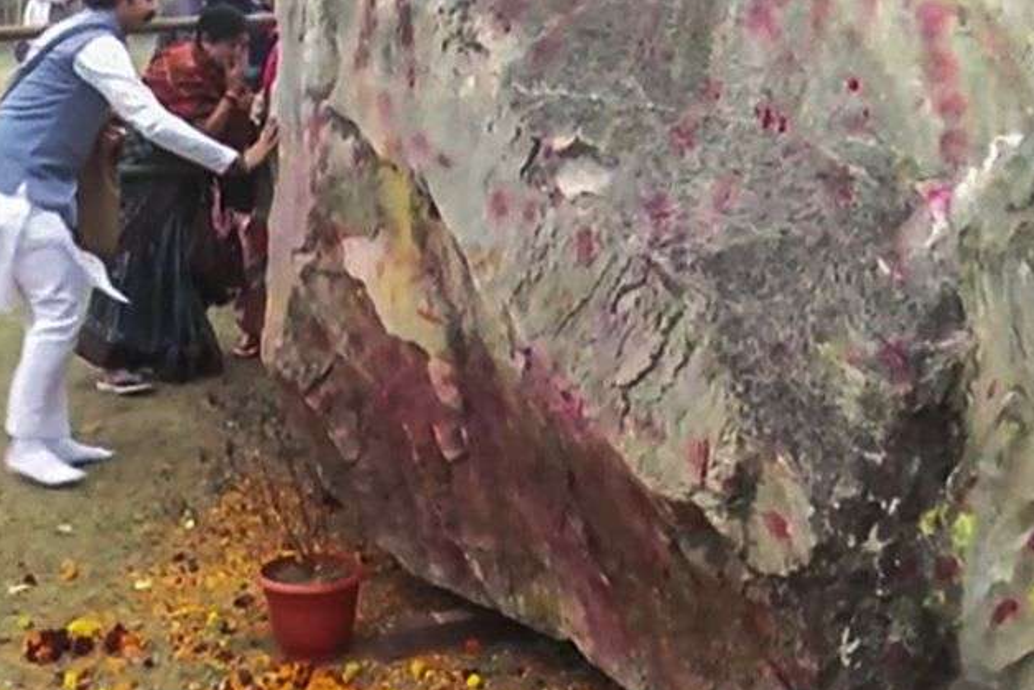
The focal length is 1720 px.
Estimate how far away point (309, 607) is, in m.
3.316
